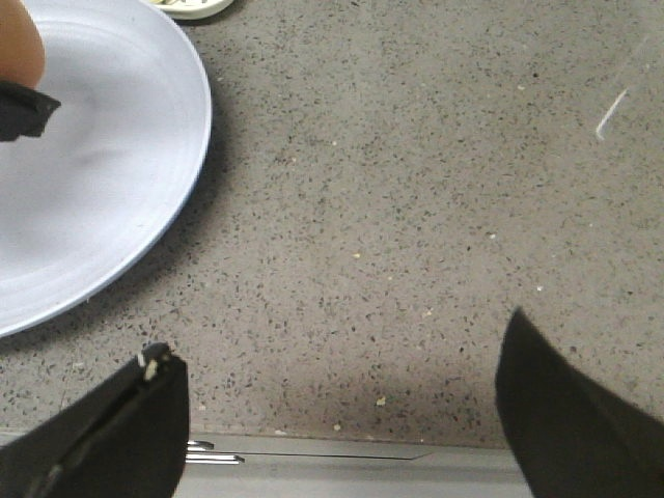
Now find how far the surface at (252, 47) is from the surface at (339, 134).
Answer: 8.7 cm.
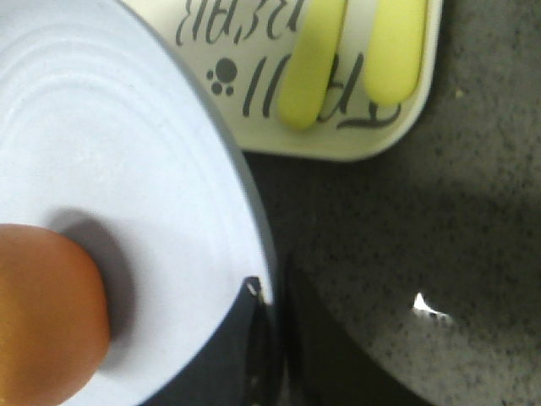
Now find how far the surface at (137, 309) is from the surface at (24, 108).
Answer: 8.6 cm.
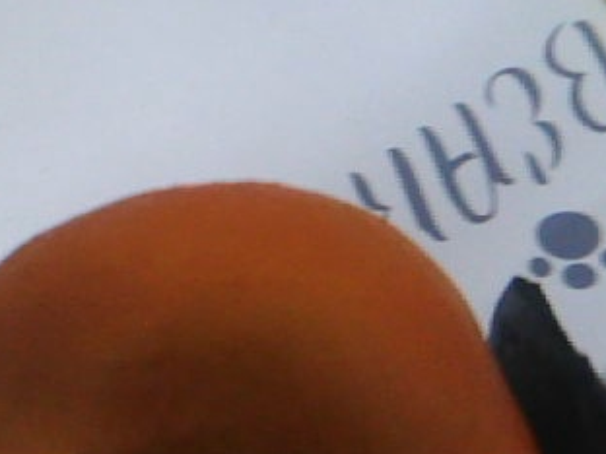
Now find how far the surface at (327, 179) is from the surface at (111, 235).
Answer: 14.6 cm.
